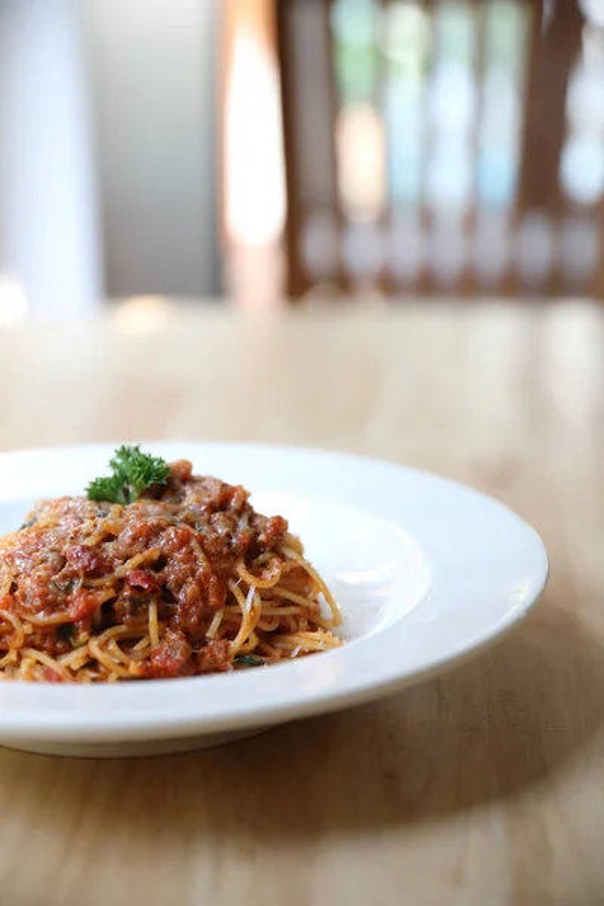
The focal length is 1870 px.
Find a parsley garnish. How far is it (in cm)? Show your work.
Location: (129, 476)
Endpoints: (86, 496), (163, 461)
Span in pixels = √((163 - 86)² + (496 - 461)²) = 85 px
Real span ≈ 3.6 cm
Depth = focal length × real span / span in pixels = 1870 × 3.6 / 85 = 79.2 cm
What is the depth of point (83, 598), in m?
0.758
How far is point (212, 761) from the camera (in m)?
0.732
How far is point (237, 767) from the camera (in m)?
0.730
